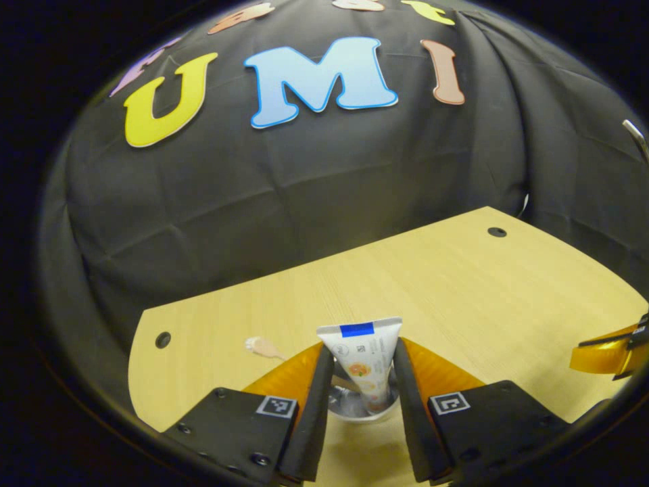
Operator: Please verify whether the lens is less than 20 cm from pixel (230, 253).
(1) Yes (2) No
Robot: 2
